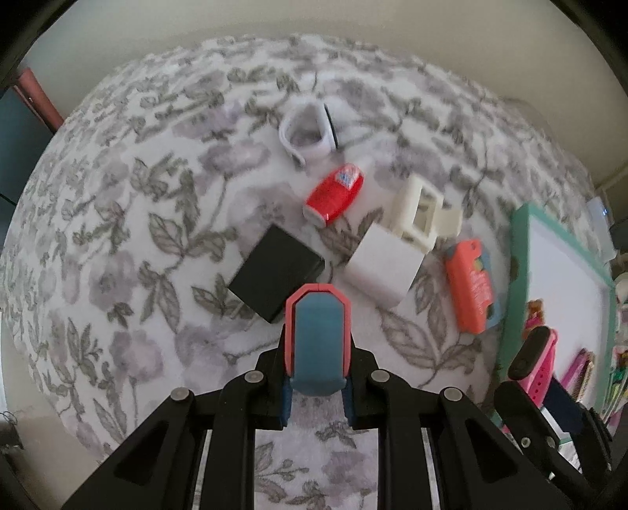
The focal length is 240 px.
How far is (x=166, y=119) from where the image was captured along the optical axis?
0.218 meters

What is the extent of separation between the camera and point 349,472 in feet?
0.439

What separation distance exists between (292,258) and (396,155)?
0.460 feet

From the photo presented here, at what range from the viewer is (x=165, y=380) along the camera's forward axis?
0.150 meters

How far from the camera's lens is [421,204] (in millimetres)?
164

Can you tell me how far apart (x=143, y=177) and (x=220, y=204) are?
110 mm

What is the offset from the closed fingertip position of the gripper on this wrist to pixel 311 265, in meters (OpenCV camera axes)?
(-0.001, -0.037, 0.013)

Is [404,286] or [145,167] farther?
[145,167]

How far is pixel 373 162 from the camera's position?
19.5cm

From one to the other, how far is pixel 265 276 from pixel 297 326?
6.8 cm

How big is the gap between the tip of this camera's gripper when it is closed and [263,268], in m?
0.049

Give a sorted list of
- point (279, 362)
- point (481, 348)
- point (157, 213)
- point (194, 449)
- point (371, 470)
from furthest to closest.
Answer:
point (157, 213) → point (481, 348) → point (371, 470) → point (279, 362) → point (194, 449)

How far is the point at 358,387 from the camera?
0.257ft

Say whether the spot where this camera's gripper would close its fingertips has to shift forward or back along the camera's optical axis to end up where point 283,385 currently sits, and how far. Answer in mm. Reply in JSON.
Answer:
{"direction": "back", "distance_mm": 50}

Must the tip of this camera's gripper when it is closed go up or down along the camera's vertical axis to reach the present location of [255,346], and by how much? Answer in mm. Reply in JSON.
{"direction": "down", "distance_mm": 19}

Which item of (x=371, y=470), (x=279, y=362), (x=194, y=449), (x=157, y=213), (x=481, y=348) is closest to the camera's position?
(x=194, y=449)

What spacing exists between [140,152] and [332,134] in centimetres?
21.0

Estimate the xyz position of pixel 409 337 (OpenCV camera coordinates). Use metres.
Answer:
(0.070, 0.049, 0.161)

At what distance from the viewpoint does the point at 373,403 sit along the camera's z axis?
72 millimetres

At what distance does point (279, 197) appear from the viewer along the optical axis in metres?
0.187

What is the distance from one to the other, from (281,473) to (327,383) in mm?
132

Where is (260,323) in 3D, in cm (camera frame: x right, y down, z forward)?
(-3.7, 3.8, 16.3)

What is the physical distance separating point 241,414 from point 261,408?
1.1 cm

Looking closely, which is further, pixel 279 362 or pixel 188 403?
pixel 279 362

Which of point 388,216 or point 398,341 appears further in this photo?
point 388,216

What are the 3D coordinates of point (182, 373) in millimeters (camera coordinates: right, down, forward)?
(-99, 79, 152)

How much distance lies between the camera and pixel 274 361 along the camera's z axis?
0.091 metres
